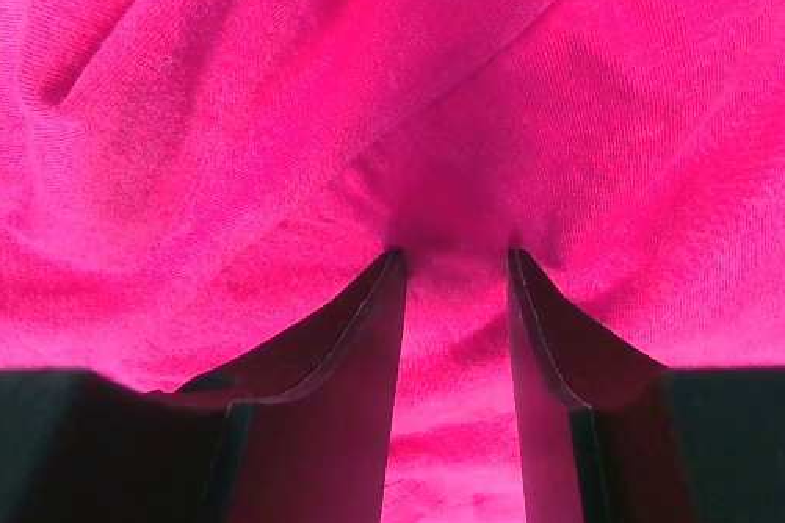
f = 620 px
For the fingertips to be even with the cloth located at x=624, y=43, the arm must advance 1.5 cm.
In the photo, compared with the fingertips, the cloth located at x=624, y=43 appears higher.
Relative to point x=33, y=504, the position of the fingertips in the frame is higher.
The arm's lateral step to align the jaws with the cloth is 3.4 cm to the right.
